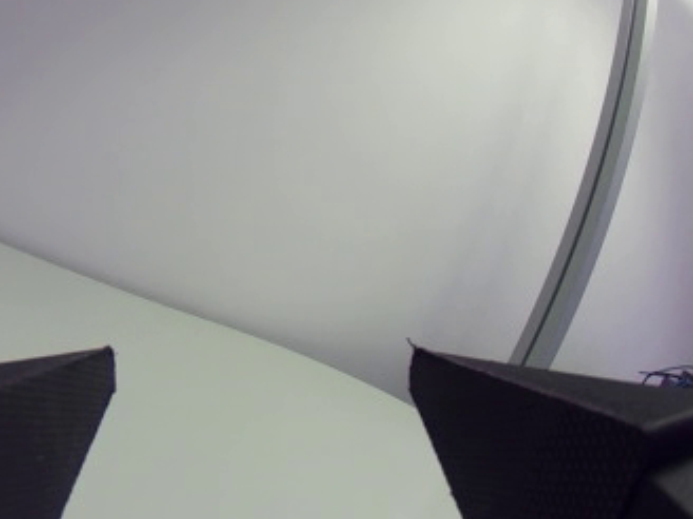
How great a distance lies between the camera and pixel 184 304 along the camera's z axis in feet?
2.53

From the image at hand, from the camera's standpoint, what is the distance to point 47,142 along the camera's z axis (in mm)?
645

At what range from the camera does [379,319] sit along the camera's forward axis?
882mm

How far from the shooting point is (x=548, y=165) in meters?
0.93

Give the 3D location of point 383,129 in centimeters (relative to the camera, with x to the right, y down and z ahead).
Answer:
(6.7, -22.2, 80.8)

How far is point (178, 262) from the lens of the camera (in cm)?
75.3

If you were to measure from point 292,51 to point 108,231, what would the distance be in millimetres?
422

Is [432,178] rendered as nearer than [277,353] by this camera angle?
No

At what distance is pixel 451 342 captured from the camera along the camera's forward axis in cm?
94.4

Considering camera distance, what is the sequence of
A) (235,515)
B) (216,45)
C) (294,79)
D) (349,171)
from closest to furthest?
(235,515), (216,45), (294,79), (349,171)

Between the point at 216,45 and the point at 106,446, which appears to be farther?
the point at 216,45

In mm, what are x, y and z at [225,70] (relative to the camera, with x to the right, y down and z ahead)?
(-188, -303, 709)

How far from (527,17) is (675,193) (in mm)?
669

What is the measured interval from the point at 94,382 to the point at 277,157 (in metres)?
0.71

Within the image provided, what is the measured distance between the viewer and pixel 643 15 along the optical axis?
640mm

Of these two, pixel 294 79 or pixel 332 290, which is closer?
pixel 294 79

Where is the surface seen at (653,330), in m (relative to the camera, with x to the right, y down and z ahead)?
(0.900, 0.210, 1.180)

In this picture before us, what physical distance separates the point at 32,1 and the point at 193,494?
0.77 meters

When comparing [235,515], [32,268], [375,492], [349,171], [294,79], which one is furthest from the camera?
[349,171]

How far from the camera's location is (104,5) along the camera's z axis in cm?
62.3

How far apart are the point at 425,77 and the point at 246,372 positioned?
582 mm

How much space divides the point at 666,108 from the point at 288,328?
3.656 ft

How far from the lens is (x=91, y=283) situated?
67.7cm
